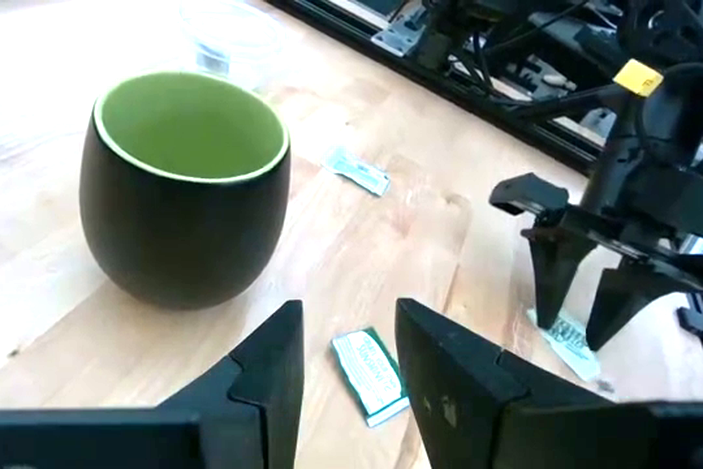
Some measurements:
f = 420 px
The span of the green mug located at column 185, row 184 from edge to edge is 9.4 centimetres.
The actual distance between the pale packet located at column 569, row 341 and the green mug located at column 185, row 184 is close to 31.5 centimetres.
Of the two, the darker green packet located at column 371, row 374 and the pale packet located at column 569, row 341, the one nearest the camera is the darker green packet.
